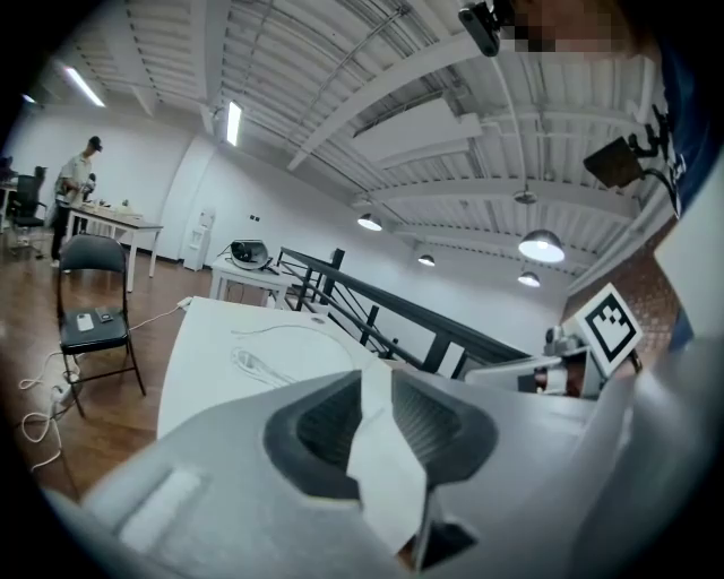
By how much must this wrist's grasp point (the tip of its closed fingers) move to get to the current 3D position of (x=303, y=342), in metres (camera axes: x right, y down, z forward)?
(-0.221, 0.131, 0.424)

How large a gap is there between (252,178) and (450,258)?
5682 mm

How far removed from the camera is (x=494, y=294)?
412.0 centimetres

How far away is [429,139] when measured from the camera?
1411mm

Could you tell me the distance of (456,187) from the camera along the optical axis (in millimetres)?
2193

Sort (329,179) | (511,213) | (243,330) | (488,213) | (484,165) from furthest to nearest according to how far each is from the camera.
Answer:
(329,179) → (488,213) → (511,213) → (484,165) → (243,330)

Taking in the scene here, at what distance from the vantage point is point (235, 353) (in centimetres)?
29.8

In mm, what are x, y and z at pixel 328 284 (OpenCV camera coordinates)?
(-723, -50, 3122)

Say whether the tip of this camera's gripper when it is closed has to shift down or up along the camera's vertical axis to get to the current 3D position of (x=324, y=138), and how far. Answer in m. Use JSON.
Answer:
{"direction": "up", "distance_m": 2.135}

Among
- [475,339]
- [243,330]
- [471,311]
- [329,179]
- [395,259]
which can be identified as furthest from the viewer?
[395,259]

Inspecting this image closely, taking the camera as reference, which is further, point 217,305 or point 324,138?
point 324,138

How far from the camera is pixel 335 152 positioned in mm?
2499

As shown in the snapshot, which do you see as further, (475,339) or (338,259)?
(338,259)

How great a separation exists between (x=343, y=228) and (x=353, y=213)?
0.51m

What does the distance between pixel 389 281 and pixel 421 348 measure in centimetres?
239.0

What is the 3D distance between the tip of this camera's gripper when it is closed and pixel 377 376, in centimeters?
44.3

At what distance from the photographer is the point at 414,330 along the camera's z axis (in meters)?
4.62

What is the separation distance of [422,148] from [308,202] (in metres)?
2.81

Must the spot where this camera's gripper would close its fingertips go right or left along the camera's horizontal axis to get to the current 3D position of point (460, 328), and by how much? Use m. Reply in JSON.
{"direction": "right", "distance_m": 0.333}

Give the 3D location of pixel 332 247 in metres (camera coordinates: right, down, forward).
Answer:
(-0.897, -1.017, 4.198)

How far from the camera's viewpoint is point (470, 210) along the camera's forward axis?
2.86m

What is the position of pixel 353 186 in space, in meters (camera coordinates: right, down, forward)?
(-0.328, -2.391, 3.662)

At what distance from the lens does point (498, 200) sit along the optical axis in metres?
2.16

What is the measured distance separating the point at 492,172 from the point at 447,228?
2.33 metres

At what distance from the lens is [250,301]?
5.785ft

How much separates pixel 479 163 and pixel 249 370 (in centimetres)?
279.7

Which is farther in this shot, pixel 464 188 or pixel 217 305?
pixel 464 188
